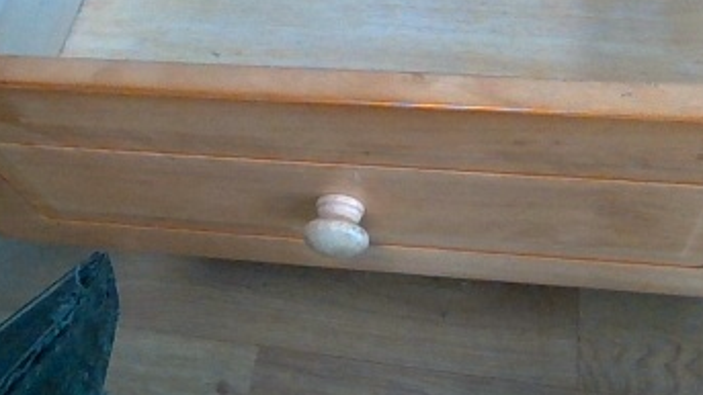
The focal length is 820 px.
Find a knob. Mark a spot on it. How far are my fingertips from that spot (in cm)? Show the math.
Where the fingertips would meet: at (433, 275), depth ≈ 10.0 cm
Knob: at (335, 234), depth ≈ 30.3 cm
Ahead = object depth - fingertip depth = 30.3 - 10.0 = 20.3 cm
Right of the fingertips ≈ -2.1 cm
Down from the fingertips ≈ 3.0 cm
Total distance = √(ahead² + right² + down²) = √(20.3² + (-2.1)² + 3.0²) = 20.6 cm
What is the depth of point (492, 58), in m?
0.39
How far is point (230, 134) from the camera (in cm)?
28.7
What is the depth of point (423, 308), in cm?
63.3
